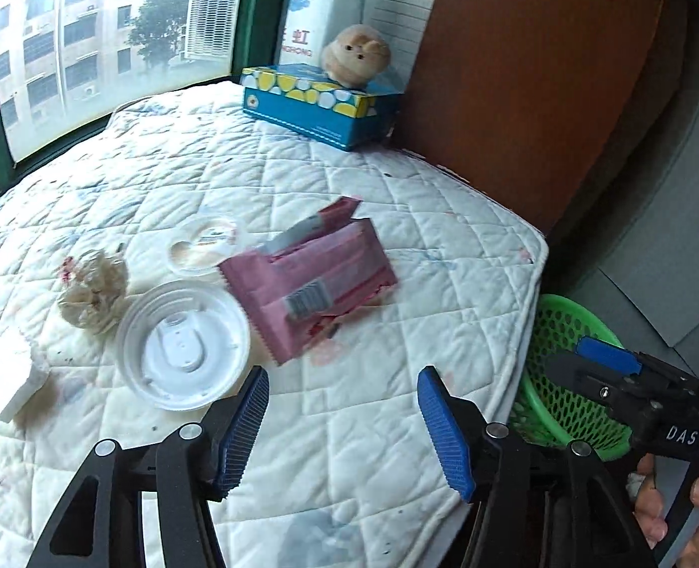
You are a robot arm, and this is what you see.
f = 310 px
z offset the plush toy at (357, 54) from the spot at (198, 416): 14.9 cm
lens-to-blue tissue box at (322, 99) distance: 36.6 cm
greater camera distance (the crumpled brownish wad at (91, 294), the brown wood panel at (517, 79)): The brown wood panel
camera-to-spot at (143, 191) distance: 28.9 cm
nearer to lens (the pink wrapper at (312, 279) / the white quilted mattress at (339, 189)): The pink wrapper
range to the white plastic lid at (184, 349): 18.8 cm
foreground pick, the spot at (543, 94) vs the spot at (525, 130): The spot at (543, 94)
front-most of the spot at (344, 375), the spot at (228, 97): The spot at (344, 375)
